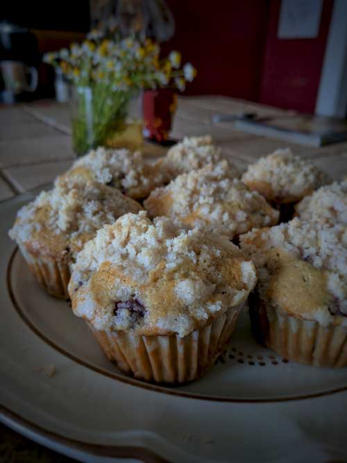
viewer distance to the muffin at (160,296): 24.7 cm.
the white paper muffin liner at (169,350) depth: 25.0 cm.
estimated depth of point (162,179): 33.1 cm.
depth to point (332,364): 26.1 cm.
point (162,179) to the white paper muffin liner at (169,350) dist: 11.2 cm.
